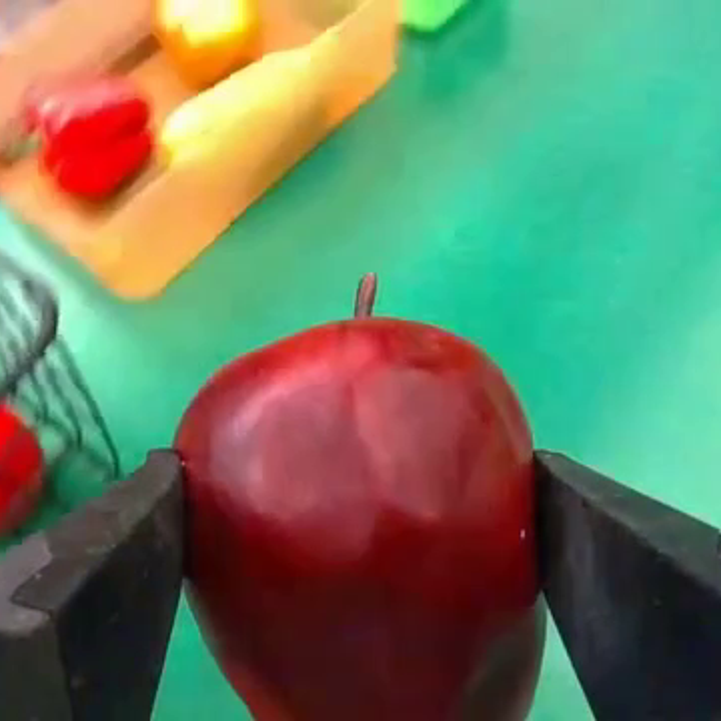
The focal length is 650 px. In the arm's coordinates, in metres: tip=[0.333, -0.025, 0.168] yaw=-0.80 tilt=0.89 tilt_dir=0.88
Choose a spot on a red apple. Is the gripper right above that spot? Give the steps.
Red apple: at (359, 509)
Where the gripper would land: (360, 479)
Gap right in the picture ~ 0.000 m
Gap up in the picture ~ -0.011 m
Picture right, in the arm's axes = (cos(yaw), sin(yaw)) = (cos(-0.80), sin(-0.80)) = (0.697, -0.717)
Picture up, in the arm's axes = (-sin(yaw), cos(yaw)) = (0.717, 0.697)
Move = gap right * picture right + gap up * picture up = 0.000 * (0.697, -0.717) + (-0.011) * (0.717, 0.697) = (-0.008, -0.008) m
Target = tip + move = (0.333, -0.025) + (-0.008, -0.008) = (0.325, -0.033) m
Distance to move = sqrt((-0.008)**2 + (-0.008)**2) = 0.011 m
Lined up (within 0.02 m)? 0.011 < 0.02, so yes
